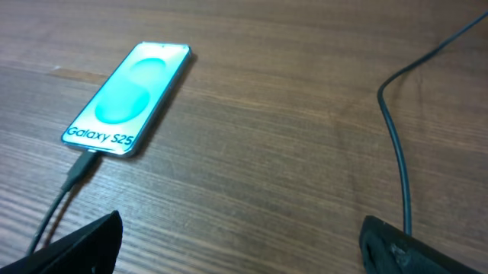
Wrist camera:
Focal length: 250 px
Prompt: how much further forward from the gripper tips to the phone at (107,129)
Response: About 0.117 m, forward only.

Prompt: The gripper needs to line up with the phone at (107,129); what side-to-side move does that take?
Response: Approximately 0.113 m left.

